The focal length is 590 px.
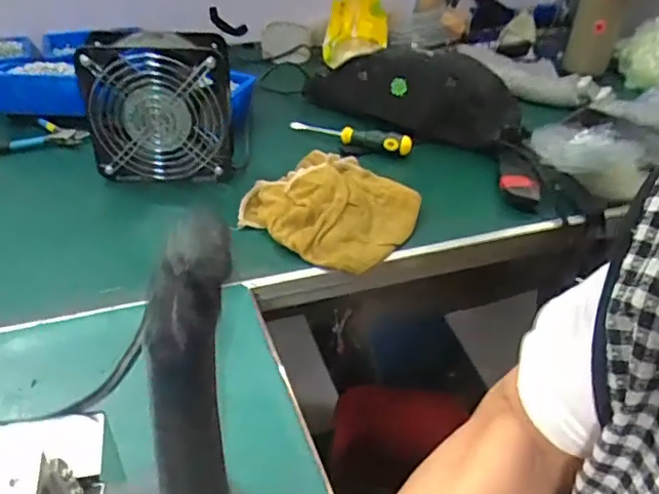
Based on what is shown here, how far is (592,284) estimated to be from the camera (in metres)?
0.342

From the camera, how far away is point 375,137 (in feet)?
2.492

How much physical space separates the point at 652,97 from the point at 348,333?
0.764m

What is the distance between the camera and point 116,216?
0.658m

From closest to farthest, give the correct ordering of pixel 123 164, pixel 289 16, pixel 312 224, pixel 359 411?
pixel 312 224, pixel 123 164, pixel 359 411, pixel 289 16

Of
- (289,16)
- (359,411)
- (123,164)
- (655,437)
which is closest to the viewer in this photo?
(655,437)

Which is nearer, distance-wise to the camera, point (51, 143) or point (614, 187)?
point (614, 187)

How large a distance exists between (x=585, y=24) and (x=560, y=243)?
0.422 metres

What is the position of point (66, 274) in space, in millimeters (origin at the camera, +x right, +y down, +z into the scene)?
(-309, 32, 683)

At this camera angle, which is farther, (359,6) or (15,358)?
(359,6)

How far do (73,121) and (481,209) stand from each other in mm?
543

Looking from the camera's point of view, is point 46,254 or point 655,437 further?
point 46,254

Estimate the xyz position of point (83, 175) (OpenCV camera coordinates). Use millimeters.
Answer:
(-291, -84, 695)

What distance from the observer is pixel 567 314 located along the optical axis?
1.126 feet

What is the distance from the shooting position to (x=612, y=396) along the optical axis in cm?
27.6

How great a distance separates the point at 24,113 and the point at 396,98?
1.616 ft

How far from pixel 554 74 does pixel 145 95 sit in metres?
0.606

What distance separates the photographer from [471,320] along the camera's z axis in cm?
125.5

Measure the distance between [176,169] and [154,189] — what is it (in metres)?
0.034

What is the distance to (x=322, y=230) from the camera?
22.91 inches

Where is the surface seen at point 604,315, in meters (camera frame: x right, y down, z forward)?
(0.125, 0.031, 0.273)

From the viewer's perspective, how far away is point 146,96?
63.0cm

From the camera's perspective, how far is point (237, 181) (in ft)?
2.278
